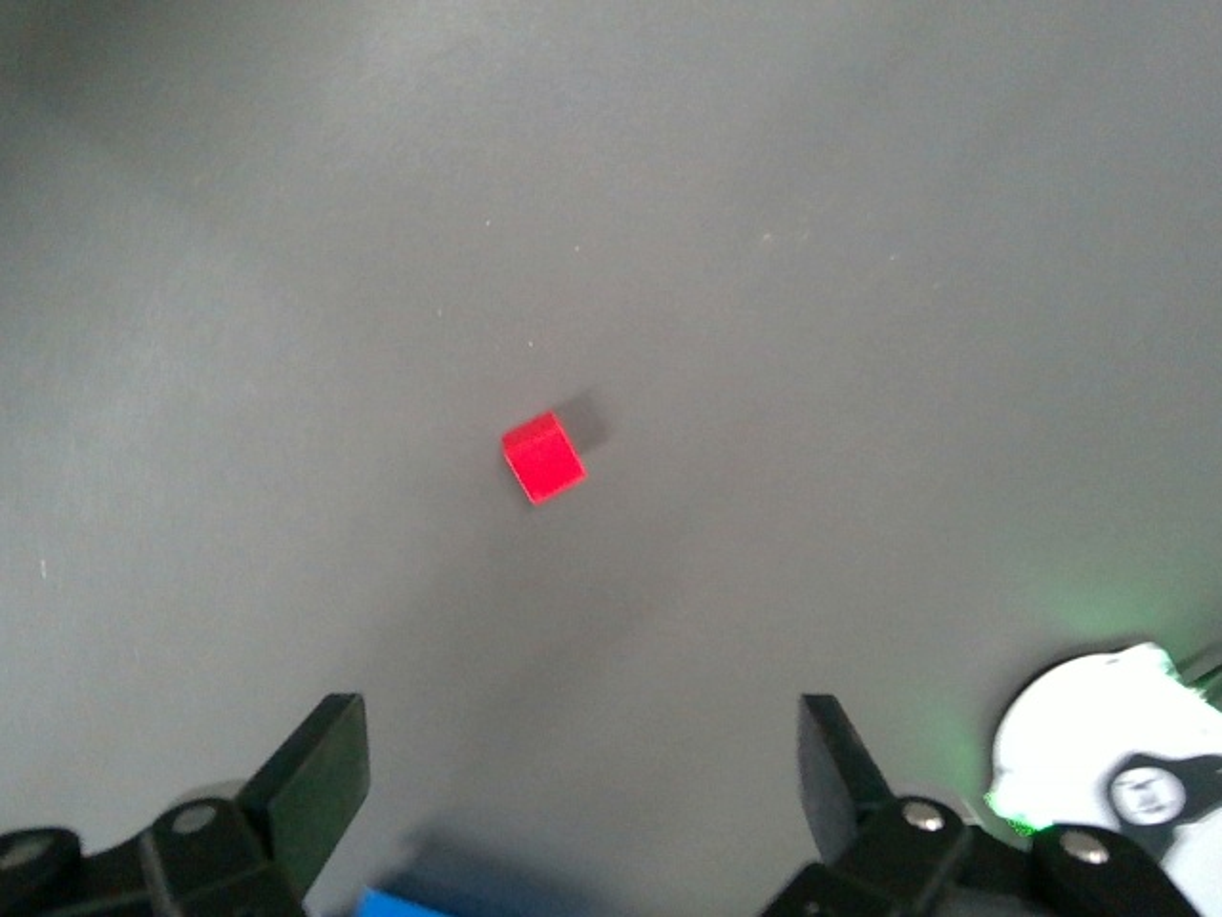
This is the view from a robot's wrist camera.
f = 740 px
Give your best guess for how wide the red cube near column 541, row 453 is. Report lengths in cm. About 3.6 cm across.
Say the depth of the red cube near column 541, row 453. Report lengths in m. Around 0.423 m.
